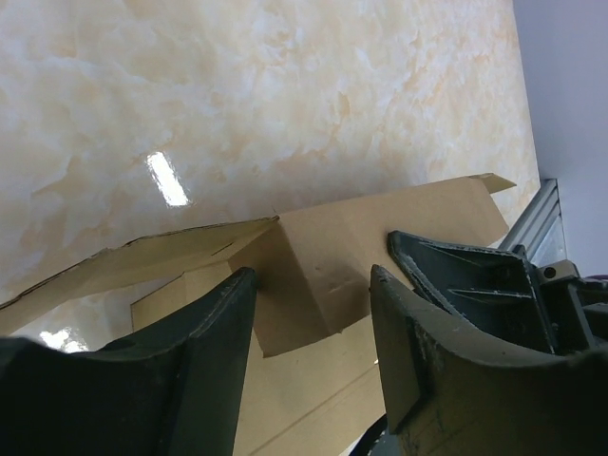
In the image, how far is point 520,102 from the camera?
0.577 meters

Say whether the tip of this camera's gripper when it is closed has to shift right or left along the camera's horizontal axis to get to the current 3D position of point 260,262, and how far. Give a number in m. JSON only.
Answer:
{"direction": "left", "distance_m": 0.021}

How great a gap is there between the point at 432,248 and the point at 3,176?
203 mm

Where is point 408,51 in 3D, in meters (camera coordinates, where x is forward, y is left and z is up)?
(0.373, -0.101, 0.179)

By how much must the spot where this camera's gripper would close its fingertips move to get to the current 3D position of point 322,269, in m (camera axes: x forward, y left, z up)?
(-0.004, -0.004, 0.003)

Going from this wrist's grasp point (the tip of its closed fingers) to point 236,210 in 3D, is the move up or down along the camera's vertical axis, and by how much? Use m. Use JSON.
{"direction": "up", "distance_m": 0.031}

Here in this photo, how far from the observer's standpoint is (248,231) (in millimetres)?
143

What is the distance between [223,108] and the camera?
0.239 meters

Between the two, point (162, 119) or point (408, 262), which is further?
point (162, 119)

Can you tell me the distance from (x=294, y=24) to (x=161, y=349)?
0.271 meters

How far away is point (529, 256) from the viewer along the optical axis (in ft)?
2.013

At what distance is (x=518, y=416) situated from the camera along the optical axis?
0.046 metres

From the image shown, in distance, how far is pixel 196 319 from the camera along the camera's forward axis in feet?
0.301

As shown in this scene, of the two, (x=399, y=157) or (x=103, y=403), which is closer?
(x=103, y=403)

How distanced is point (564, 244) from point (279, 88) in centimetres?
73.7

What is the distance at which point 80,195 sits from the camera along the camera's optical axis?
187mm

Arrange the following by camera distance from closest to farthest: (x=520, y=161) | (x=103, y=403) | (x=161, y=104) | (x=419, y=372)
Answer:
(x=103, y=403), (x=419, y=372), (x=161, y=104), (x=520, y=161)

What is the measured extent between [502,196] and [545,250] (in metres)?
0.215

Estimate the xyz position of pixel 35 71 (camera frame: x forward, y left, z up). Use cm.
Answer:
(17.3, 12.9, 7.4)

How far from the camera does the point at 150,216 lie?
21.1 cm

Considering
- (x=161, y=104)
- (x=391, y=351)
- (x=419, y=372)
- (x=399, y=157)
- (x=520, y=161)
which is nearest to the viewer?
(x=419, y=372)

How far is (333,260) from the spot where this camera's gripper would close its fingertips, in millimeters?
11

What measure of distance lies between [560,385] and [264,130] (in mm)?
245

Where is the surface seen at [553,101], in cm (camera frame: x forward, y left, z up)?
(62.4, -41.6, 21.7)

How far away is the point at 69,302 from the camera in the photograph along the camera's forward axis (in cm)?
18.6

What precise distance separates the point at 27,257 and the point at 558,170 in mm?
794
